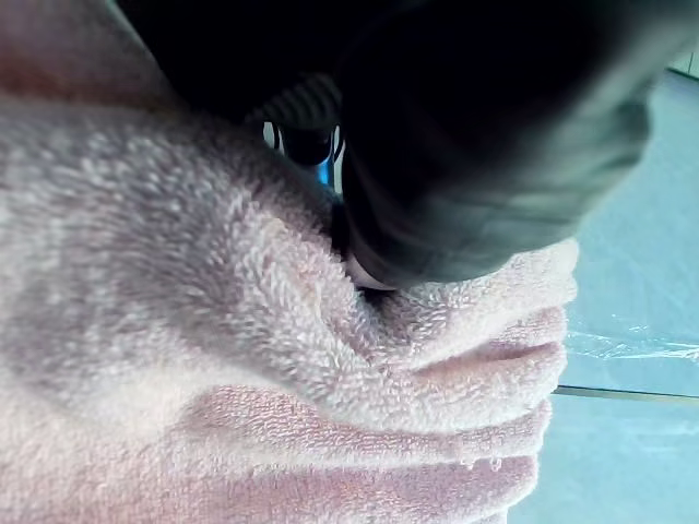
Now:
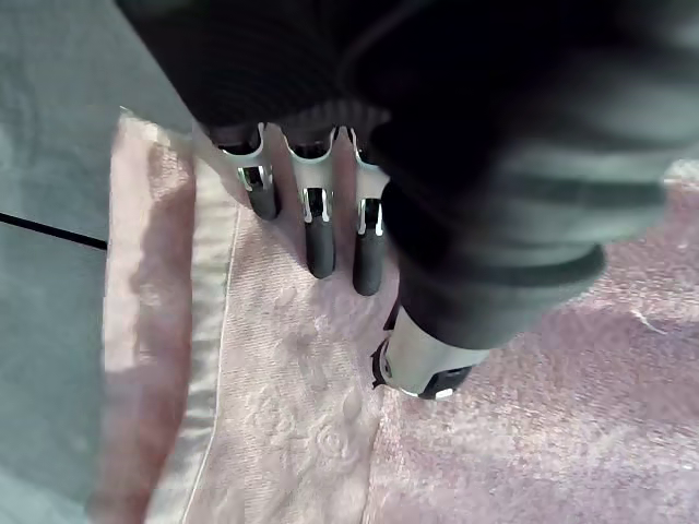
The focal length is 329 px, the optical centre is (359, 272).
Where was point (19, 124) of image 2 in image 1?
out of view
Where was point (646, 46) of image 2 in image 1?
on the gripper
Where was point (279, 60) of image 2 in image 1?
on the gripper
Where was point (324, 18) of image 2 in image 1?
on the gripper
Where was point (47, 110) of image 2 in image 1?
out of view
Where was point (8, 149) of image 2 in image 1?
out of view
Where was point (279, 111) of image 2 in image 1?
on the gripper
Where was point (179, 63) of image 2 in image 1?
on the gripper
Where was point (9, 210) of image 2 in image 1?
out of view
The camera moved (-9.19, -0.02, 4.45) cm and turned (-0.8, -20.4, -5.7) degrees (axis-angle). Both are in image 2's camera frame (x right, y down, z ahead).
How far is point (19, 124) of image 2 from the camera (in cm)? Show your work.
Same point in image 1: out of view, so can't triangulate
Depth: about 18.0 cm
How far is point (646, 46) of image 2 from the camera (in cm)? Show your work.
Same point in image 1: it moves with the camera, so can't triangulate
Depth: about 4.2 cm
